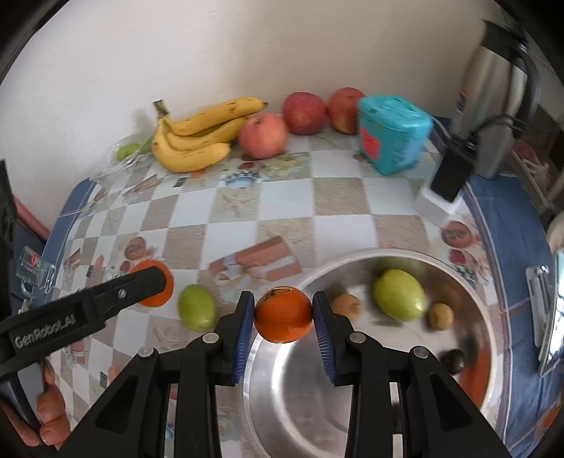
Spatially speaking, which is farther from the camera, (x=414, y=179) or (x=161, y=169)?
(x=161, y=169)

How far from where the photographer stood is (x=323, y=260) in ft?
0.70

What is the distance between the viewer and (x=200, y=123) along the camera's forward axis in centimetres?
31.1

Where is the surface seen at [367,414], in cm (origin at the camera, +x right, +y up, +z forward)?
(2.3, -4.6, 4.1)

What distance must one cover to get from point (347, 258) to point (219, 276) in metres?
0.14

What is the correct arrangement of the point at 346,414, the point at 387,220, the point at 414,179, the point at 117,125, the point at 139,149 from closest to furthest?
the point at 346,414, the point at 387,220, the point at 414,179, the point at 139,149, the point at 117,125

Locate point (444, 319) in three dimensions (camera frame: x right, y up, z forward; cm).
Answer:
(14.5, -6.8, 14.3)

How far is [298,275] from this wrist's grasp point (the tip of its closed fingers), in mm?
84

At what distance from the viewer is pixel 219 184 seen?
295mm

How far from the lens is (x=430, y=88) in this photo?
27.1cm

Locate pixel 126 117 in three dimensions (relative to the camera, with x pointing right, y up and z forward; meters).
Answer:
(-0.370, 0.300, 0.354)

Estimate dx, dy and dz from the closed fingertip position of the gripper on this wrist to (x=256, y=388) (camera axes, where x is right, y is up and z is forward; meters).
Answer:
(-0.021, -0.082, 0.017)

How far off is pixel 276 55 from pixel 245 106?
0.12 meters

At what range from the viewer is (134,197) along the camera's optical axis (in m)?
0.34

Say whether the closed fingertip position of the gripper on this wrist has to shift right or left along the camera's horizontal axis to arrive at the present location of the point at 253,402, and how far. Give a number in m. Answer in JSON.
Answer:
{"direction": "left", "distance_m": 0.023}

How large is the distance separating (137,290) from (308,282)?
128 millimetres

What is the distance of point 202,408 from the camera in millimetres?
44

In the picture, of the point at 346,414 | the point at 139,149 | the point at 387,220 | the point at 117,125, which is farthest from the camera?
the point at 117,125

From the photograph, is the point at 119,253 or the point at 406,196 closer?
the point at 406,196

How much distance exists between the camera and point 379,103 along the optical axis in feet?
0.66

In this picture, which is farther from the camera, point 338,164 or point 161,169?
point 161,169

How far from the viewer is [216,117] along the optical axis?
12.01 inches

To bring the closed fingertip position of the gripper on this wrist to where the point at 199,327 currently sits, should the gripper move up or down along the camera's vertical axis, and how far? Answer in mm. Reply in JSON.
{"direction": "down", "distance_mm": 42}

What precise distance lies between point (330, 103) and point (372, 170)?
133 mm

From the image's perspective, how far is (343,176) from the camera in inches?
10.36

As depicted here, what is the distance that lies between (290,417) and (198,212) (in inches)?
10.37

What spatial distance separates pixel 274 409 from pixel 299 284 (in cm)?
11.5
